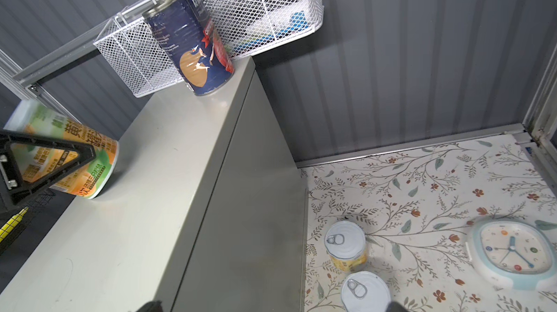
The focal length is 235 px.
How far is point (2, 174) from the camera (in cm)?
19.6
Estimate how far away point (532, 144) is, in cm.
48.9
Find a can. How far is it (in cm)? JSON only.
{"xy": [60, 154], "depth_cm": 23.9}
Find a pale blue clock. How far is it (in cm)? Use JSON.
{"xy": [514, 255], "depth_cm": 35.7}
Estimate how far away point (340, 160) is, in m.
0.644
